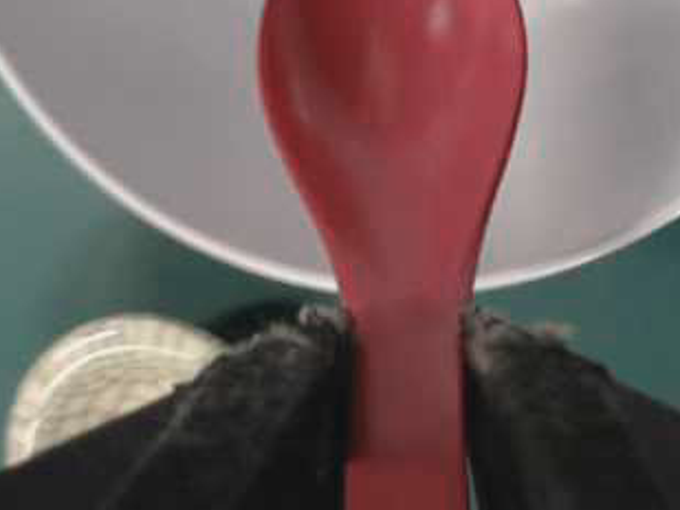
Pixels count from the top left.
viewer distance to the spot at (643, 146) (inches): 8
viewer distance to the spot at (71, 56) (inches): 9
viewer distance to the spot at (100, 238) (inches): 12
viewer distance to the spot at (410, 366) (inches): 6
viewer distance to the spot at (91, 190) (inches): 12
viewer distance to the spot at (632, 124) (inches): 9
